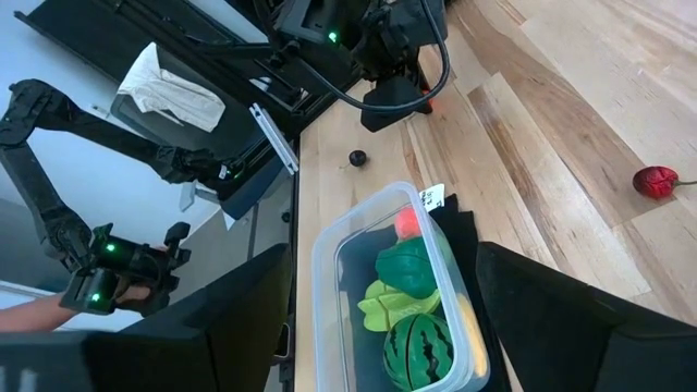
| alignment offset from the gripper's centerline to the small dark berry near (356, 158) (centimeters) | 1.1 left, 6.9 down |
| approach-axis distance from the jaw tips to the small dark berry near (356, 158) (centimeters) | 39.0 |
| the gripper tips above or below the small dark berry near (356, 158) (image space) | below |
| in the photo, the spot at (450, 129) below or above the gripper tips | above |
